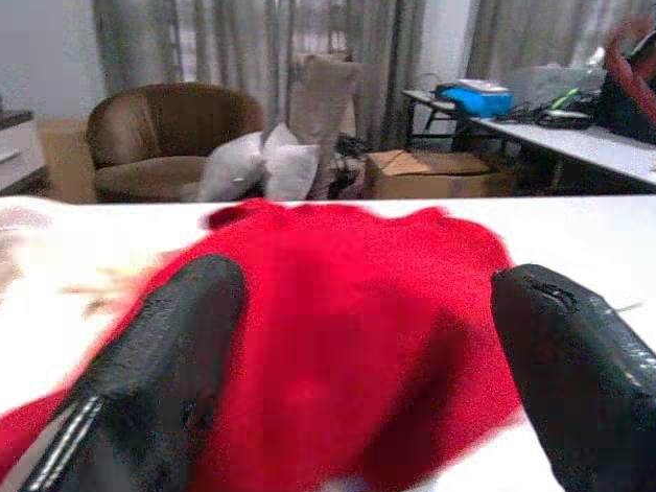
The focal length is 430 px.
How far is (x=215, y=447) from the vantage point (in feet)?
0.28

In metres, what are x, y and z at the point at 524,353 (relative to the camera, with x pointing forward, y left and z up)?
(0.084, -0.040, -0.022)

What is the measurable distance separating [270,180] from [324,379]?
1080mm

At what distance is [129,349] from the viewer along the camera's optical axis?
2.45 inches

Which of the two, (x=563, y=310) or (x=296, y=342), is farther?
(x=296, y=342)

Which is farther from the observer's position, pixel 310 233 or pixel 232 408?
pixel 310 233

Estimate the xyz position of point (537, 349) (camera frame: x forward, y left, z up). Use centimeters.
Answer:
(7.9, -3.9, -2.0)

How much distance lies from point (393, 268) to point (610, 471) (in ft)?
0.21

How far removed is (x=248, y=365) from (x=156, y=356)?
4.1cm

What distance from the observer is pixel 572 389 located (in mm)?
68

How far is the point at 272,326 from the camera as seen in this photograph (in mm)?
106

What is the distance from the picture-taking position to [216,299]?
0.279 ft

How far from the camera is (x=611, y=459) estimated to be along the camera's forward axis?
0.06 m

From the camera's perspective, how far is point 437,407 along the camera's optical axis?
0.11m

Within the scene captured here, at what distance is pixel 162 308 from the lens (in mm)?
71

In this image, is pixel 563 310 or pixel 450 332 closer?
pixel 563 310

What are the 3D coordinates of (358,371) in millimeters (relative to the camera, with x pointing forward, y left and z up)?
(100, -7, -30)

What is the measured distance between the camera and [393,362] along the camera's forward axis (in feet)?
0.33

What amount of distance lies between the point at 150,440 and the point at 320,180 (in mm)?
1173

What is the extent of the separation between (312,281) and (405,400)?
3.7 centimetres

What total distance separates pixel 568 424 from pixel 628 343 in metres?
0.02
